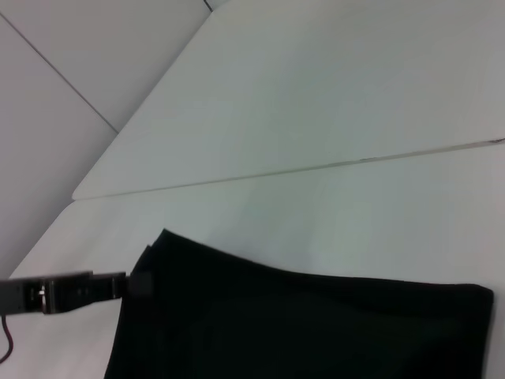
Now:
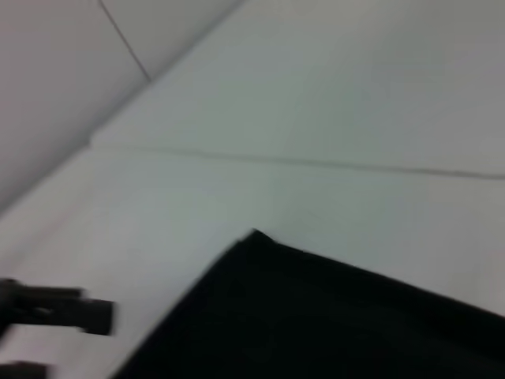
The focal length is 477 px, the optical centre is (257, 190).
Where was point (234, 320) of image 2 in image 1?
[203, 317]
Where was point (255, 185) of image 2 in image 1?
[212, 205]
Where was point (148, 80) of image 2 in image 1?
[116, 133]
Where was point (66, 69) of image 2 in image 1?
[40, 140]
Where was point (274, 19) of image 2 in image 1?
[217, 57]
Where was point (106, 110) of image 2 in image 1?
[84, 168]
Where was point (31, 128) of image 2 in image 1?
[19, 198]
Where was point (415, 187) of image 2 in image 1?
[332, 179]
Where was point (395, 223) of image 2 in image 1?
[319, 211]
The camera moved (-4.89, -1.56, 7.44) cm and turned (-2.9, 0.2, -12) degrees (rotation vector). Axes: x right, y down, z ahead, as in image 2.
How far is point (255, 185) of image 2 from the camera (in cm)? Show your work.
Same point in image 1: (212, 205)
Lens distortion: small
Without the rotation = (212, 205) rotated by (2.9, -0.2, 12) degrees = (211, 171)
Shift in x = 211 - 255 = -44 px
Pixels from centre = 211 - 257 = -46 px
Depth = (focal length * move right - pixels from centre * move ahead) / shift = (477 * (-4.89) - (-46) * 7.44) / (-44) = (-2332.53 - (-342.24)) / (-44) = -1990.29 / (-44) = 45.2 cm
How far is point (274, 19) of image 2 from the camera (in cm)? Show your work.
Same point in image 1: (217, 57)
Lens distortion: small
Without the rotation = (217, 57) rotated by (2.9, -0.2, 12) degrees = (246, 25)
Shift in x = 246 - 274 = -28 px
Pixels from centre = 246 - 257 = -11 px
Depth = (focal length * move right - pixels from centre * move ahead) / shift = (477 * (-4.89) - (-11) * 7.44) / (-28) = (-2332.53 - (-81.84)) / (-28) = -2250.69 / (-28) = 80.4 cm
